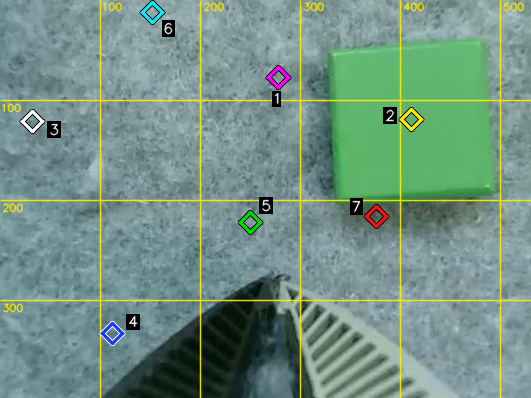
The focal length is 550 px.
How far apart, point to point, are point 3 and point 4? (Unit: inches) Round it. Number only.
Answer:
2
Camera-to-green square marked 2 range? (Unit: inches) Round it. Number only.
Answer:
5
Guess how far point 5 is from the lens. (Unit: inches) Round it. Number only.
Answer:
5
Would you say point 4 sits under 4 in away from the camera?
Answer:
no
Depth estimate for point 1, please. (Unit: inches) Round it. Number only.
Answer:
5
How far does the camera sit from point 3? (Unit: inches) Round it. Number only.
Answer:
6
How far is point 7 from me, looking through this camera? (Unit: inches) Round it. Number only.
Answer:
5
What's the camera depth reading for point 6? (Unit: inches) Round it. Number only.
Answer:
6
